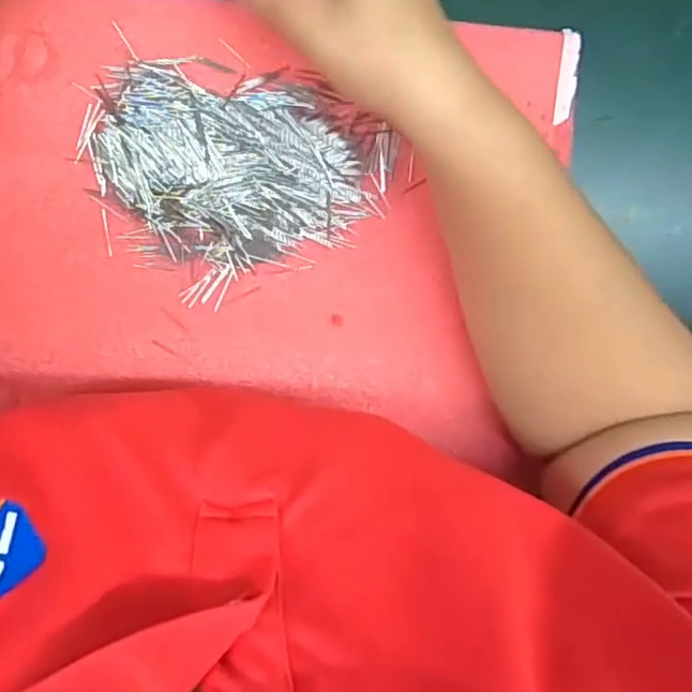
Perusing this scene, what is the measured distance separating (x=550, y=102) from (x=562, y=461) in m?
0.193

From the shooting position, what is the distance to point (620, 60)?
15.41 inches

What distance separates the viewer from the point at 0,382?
34.6cm

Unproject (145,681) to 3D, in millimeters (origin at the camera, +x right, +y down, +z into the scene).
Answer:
(-55, 87, 191)

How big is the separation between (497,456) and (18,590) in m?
0.277

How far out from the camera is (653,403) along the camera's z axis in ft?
1.107

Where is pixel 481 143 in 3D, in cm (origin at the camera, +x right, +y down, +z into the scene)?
(5.8, -9.0, 29.1)

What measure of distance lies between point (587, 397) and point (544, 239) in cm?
8.0

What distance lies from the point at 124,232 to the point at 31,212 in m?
0.051

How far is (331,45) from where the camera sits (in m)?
0.284

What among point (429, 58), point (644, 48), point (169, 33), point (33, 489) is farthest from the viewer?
point (644, 48)

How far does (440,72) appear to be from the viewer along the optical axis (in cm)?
28.3

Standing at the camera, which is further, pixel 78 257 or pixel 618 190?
pixel 618 190

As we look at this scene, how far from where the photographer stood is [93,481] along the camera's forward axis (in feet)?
0.774

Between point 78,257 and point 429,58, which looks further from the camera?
point 78,257

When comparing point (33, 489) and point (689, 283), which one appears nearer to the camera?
point (33, 489)

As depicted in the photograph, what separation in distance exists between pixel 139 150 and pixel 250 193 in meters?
0.063

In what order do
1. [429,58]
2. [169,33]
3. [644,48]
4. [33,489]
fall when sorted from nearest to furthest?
[33,489] < [429,58] < [169,33] < [644,48]

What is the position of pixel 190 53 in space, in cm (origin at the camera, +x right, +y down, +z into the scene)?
(-8.3, -15.7, 33.1)

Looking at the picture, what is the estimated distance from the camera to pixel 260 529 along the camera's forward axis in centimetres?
25.4

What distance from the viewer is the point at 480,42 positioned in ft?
1.217

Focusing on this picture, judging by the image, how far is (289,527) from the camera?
10.06 inches

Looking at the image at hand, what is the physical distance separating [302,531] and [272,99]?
0.719 ft
